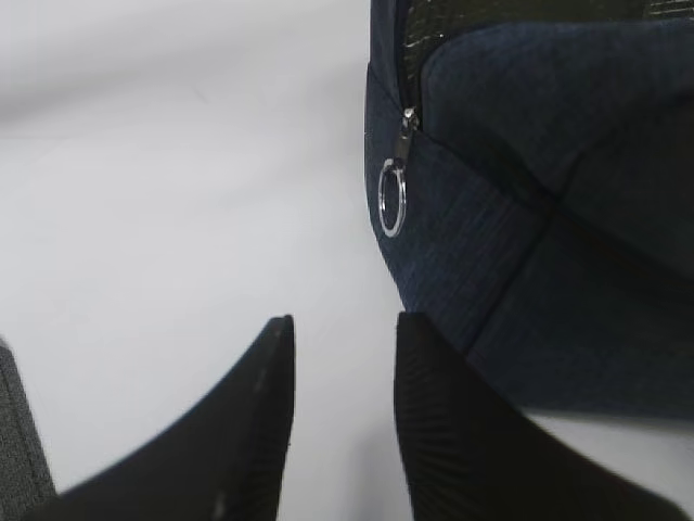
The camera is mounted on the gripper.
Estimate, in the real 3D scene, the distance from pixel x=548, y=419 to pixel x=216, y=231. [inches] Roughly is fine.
7
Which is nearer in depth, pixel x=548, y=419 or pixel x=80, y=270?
pixel x=548, y=419
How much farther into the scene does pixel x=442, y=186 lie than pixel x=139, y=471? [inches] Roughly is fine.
4
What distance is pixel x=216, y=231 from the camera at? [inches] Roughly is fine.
11
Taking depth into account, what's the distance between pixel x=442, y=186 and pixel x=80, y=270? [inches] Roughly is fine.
7
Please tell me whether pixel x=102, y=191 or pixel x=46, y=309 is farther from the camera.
pixel x=102, y=191
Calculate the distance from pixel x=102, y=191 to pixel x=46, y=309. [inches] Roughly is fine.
3
